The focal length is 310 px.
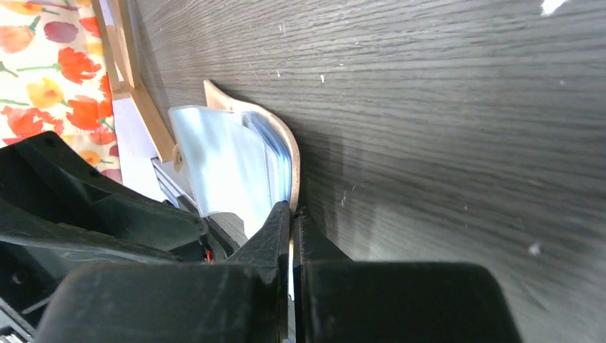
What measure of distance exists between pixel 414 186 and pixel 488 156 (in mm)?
29

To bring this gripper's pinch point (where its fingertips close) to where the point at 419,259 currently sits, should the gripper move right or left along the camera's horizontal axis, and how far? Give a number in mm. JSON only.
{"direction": "right", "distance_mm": 50}

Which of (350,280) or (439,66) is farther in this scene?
(439,66)

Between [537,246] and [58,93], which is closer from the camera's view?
[537,246]

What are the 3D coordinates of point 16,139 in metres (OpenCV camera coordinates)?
(-0.277, -0.035, 0.299)

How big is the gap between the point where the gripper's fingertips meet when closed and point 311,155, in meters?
0.031

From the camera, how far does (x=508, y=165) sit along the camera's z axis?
82 millimetres

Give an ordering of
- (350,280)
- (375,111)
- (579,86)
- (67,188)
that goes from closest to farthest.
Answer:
(350,280) → (579,86) → (375,111) → (67,188)

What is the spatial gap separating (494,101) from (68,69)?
36.7 cm

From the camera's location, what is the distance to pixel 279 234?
103mm

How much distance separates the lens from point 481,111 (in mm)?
83

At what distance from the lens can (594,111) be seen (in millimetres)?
65

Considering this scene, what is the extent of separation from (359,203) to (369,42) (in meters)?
0.067

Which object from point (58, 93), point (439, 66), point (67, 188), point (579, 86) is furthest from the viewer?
point (58, 93)

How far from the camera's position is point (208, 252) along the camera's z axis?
0.418 metres

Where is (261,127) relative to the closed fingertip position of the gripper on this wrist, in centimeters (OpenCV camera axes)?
(-1.9, -4.6, 3.2)

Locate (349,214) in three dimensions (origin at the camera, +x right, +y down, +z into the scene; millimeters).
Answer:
(24, 19, 148)

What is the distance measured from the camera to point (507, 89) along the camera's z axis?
7.6cm

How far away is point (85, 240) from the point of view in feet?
0.507

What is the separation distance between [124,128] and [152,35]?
1.127ft

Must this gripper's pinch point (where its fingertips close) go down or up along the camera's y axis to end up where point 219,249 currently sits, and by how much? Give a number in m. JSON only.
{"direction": "down", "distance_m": 0.071}

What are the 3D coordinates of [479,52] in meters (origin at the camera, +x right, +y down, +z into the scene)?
(0.046, -0.031, 0.078)

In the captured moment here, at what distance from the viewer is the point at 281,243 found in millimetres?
95

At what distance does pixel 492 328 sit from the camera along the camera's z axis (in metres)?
0.030

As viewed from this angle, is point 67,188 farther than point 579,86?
Yes

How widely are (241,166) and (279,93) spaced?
0.229 ft

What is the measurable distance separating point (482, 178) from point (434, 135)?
0.062 feet
